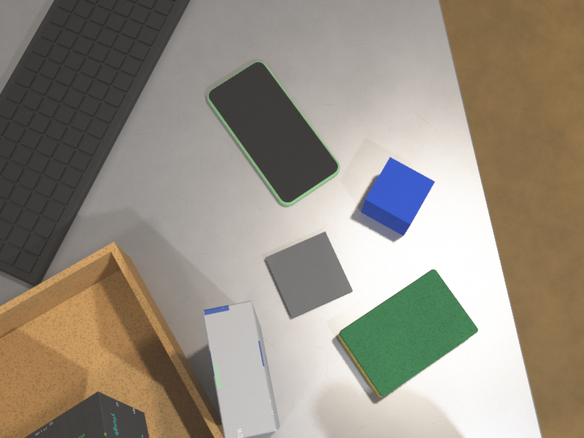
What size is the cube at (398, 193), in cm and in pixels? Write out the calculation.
True size: about 6.4 cm
Opposite edges: (381, 223), (412, 169)
Apparent size = sqrt((412 - 381)^2 + (223 - 169)^2) = 62 px
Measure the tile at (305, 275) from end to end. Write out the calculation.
True size: about 6.6 cm
Opposite edges: (278, 288), (339, 261)
Apparent size = sqrt((339 - 278)^2 + (288 - 261)^2) = 67 px
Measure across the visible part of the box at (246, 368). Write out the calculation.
True size: about 4.0 cm
Opposite edges: (214, 375), (267, 365)
Apparent size = sqrt((267 - 214)^2 + (375 - 365)^2) = 54 px
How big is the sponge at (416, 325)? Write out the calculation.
True size: about 11.4 cm
Opposite edges: (358, 366), (456, 299)
Apparent size = sqrt((456 - 358)^2 + (366 - 299)^2) = 119 px
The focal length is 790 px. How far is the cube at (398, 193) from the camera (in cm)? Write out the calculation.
Depth = focal length * true size / apparent size = 790 * 6.4 / 62 = 81.5 cm
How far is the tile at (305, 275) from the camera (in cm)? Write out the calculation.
Depth = focal length * true size / apparent size = 790 * 6.6 / 67 = 77.8 cm
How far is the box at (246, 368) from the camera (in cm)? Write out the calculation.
Depth = focal length * true size / apparent size = 790 * 4.0 / 54 = 58.5 cm
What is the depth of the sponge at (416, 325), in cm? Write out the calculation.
Depth = focal length * true size / apparent size = 790 * 11.4 / 119 = 75.7 cm
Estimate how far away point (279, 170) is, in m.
0.81
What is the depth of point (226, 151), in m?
0.82
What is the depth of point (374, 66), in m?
0.85
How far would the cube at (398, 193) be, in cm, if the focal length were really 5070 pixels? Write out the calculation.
Depth = focal length * true size / apparent size = 5070 * 6.4 / 62 = 523.4 cm
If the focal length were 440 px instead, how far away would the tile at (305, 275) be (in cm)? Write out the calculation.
Depth = focal length * true size / apparent size = 440 * 6.6 / 67 = 43.3 cm
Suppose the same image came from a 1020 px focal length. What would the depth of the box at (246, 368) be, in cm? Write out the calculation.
Depth = focal length * true size / apparent size = 1020 * 4.0 / 54 = 75.6 cm
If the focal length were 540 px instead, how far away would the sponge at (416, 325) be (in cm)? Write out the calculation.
Depth = focal length * true size / apparent size = 540 * 11.4 / 119 = 51.7 cm
